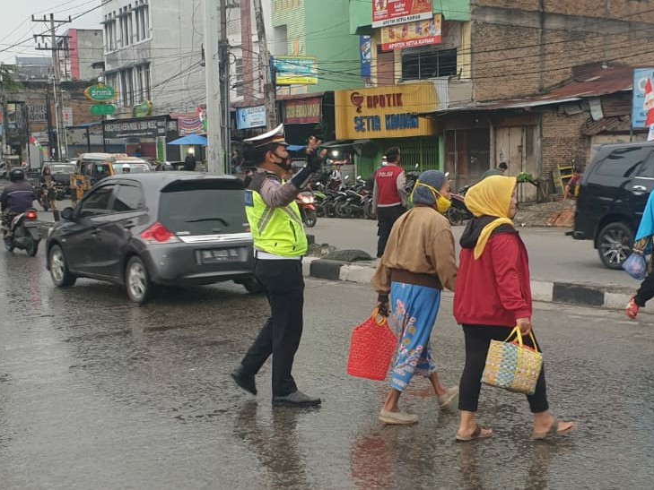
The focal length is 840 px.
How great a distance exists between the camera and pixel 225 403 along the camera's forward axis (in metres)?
5.83

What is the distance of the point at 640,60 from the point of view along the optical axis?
114 ft

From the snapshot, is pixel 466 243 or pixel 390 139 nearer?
pixel 466 243

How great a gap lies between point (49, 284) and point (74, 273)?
93 cm

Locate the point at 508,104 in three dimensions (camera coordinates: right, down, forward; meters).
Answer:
(5.75, -4.47, 26.73)

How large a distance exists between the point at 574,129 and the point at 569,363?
64.1 feet

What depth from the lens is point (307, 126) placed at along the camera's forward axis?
37.3m

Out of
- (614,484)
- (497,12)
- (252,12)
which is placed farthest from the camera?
(252,12)

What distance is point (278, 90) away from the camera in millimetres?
40933

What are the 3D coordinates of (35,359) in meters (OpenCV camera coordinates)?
(-2.55, 1.00, 7.35)

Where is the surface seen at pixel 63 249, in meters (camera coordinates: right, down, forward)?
(-3.64, 0.06, 11.62)

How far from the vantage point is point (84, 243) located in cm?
1107

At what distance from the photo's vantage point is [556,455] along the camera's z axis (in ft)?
15.1

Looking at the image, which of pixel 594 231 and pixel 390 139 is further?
pixel 390 139

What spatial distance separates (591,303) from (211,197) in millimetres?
4709

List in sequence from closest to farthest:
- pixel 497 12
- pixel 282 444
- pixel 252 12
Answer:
pixel 282 444, pixel 497 12, pixel 252 12

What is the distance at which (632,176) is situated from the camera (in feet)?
40.4

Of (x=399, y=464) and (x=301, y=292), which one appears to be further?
(x=301, y=292)

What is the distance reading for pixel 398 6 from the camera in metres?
30.2

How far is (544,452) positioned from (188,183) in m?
6.58

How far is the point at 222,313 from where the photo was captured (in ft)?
30.9

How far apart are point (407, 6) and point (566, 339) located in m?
24.0

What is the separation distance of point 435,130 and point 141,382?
24.2 m
